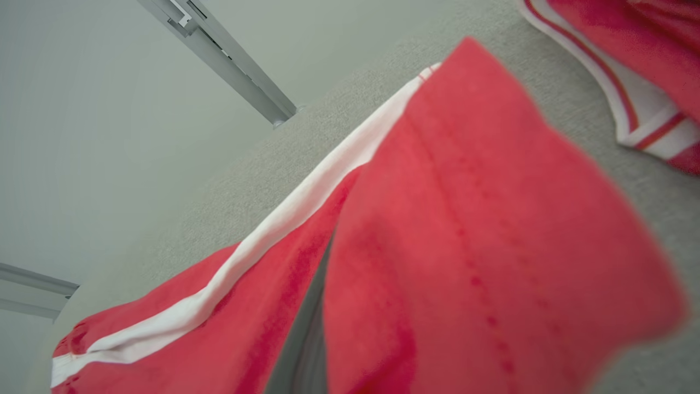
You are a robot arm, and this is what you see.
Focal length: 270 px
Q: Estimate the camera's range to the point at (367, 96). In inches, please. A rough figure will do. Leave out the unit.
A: 9
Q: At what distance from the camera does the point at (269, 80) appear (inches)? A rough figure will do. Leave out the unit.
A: 22
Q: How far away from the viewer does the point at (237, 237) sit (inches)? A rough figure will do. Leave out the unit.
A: 9
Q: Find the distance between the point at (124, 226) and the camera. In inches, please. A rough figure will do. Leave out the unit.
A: 31
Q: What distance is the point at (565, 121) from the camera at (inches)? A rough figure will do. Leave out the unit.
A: 5
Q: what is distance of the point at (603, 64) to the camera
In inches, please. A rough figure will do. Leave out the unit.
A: 5
